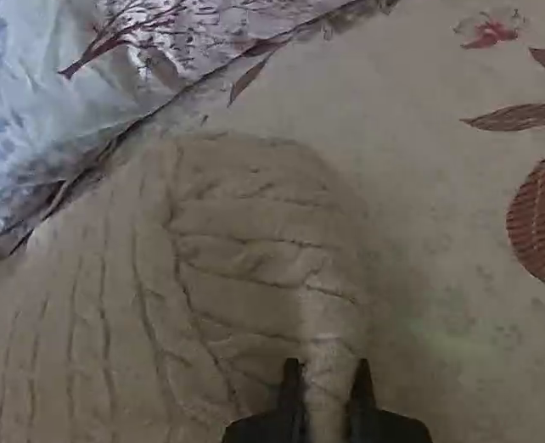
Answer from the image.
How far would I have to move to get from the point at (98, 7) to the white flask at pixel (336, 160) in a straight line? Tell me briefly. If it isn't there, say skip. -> skip
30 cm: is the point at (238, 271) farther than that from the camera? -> No.
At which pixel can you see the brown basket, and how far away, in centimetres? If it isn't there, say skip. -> skip
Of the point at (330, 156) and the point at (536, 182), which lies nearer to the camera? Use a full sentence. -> Of the point at (330, 156) and the point at (536, 182), the lower depth value goes to the point at (536, 182).
